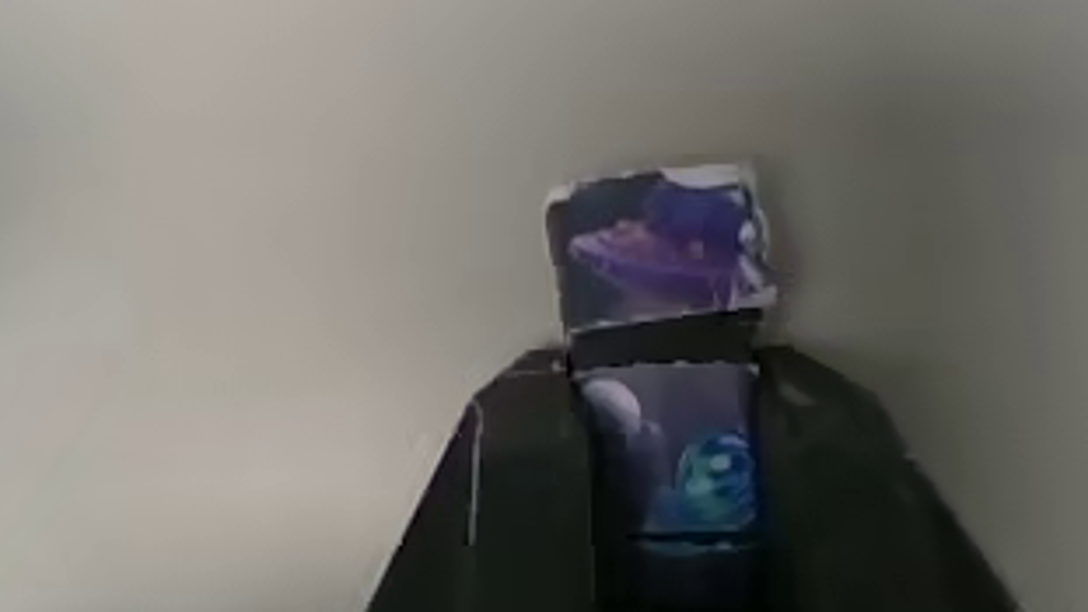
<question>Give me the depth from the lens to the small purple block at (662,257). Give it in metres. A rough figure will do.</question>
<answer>about 0.11 metres</answer>
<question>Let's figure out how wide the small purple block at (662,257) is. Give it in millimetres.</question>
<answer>about 17 millimetres</answer>
